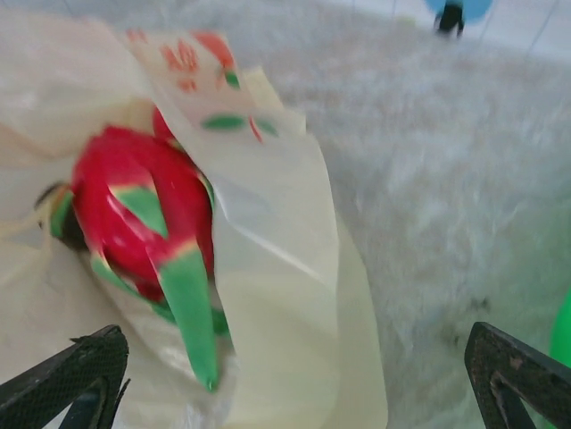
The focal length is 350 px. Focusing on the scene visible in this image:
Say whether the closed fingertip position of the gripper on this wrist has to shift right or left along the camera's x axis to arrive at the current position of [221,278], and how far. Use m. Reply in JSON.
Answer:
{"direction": "left", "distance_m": 0.033}

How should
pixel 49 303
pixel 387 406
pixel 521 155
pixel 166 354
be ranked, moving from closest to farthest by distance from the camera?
pixel 387 406, pixel 166 354, pixel 49 303, pixel 521 155

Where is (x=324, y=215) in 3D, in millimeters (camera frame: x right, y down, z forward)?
(18, 0, 176)

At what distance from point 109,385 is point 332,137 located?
312 millimetres

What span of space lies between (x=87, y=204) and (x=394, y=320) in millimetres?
219

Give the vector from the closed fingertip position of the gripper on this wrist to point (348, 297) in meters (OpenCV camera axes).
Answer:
(0.042, 0.026, 0.165)

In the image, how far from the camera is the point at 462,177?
1.025ft

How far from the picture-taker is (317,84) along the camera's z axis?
1.358 feet

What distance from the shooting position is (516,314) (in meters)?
0.240

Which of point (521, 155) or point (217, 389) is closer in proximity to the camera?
point (217, 389)

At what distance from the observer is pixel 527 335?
231mm

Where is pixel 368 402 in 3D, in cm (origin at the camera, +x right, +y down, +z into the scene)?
(5.0, 11.8, 21.8)

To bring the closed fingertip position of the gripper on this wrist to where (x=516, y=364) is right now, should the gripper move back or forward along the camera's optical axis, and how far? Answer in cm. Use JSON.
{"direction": "back", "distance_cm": 2.2}

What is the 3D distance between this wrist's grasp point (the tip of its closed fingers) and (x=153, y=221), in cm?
14.6

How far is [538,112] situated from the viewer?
0.350m

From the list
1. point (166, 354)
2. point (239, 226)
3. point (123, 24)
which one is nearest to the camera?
point (239, 226)

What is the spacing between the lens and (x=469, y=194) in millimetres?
301

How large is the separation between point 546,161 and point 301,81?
268 millimetres

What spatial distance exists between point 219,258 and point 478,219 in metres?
0.226

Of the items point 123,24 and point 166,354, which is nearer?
point 166,354

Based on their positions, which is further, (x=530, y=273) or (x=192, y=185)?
(x=530, y=273)

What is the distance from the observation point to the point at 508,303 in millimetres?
244

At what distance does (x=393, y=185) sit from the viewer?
1.034 feet

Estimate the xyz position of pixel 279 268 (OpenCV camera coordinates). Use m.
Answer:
(-0.004, 0.025, 0.162)

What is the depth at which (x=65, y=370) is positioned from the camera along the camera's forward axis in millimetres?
71

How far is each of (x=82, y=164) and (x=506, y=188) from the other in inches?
13.05

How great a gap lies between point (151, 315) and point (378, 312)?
17.1 centimetres
